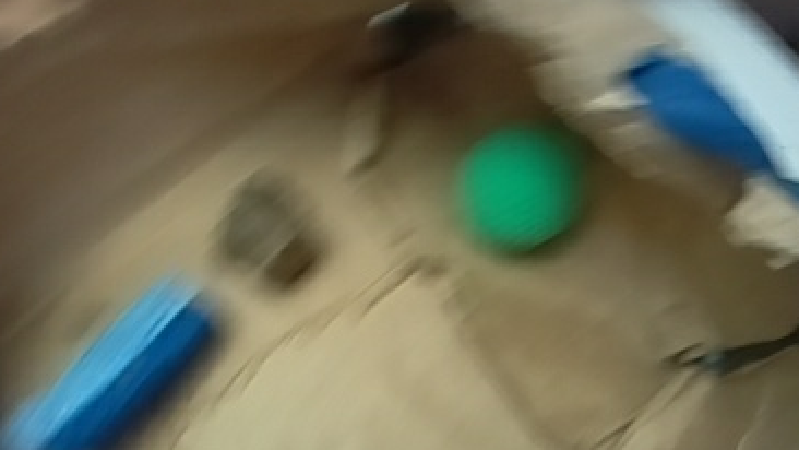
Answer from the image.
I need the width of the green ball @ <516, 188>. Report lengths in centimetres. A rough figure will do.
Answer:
4
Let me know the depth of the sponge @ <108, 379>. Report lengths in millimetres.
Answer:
210
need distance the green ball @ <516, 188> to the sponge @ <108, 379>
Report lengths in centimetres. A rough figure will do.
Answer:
14
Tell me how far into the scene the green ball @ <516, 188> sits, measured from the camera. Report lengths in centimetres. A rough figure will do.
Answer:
23
